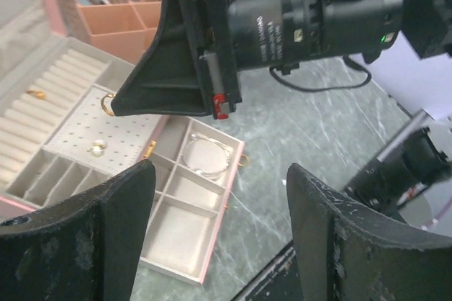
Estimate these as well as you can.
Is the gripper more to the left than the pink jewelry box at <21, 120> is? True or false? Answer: False
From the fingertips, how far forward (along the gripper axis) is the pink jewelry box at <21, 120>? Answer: Roughly 6.0 inches
